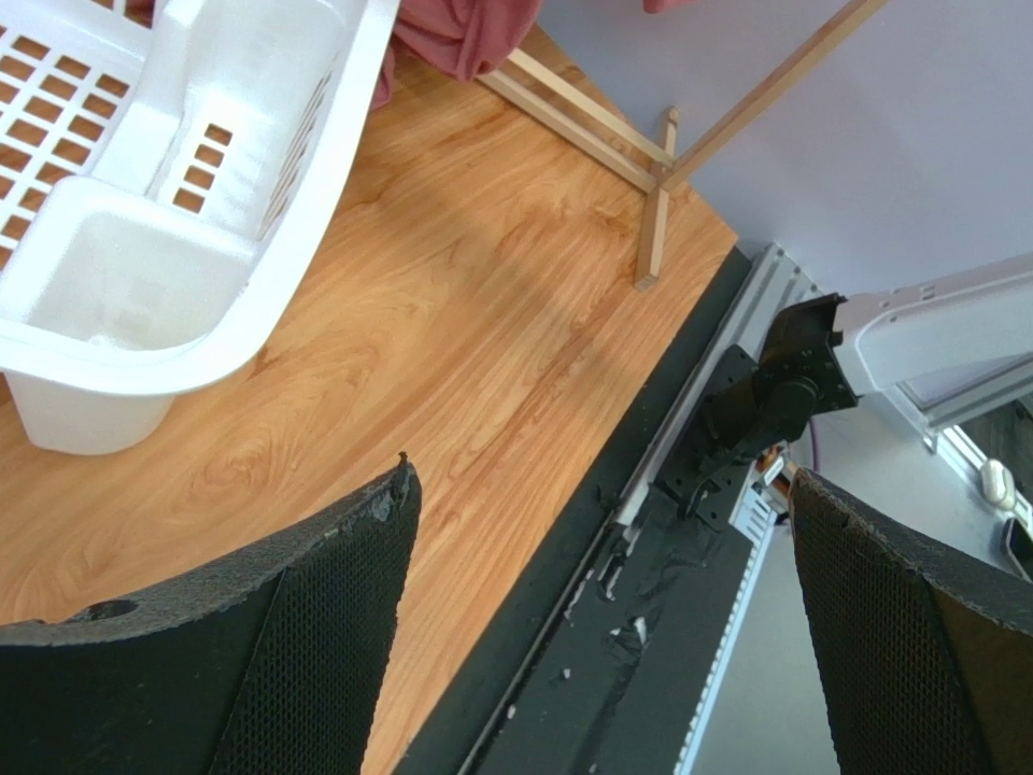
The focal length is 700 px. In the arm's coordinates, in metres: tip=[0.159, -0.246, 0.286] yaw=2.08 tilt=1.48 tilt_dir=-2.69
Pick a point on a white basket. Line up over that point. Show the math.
White basket: at (130, 152)
Spot straight below the gripper: (293, 688)
Gap right in the image ≈ -0.159 m
Gap up in the image ≈ 0.247 m
Image right, in the arm's axes = (cos(yaw), sin(yaw)) = (cos(2.08), sin(2.08)) = (-0.487, 0.873)
Image up, in the arm's axes = (-sin(yaw), cos(yaw)) = (-0.873, -0.487)
Move = gap right × image right + gap up × image up = -0.159 × (-0.487, 0.873) + 0.247 × (-0.873, -0.487) = (-0.138, -0.259) m
Goal = tip + move = (0.159, -0.246) + (-0.138, -0.259) = (0.021, -0.505) m
Length of the move = √((-0.138)² + (-0.259)²) = 0.293 m
Lined up before the move (within 0.02 m)? 0.293 ≥ 0.02, so no
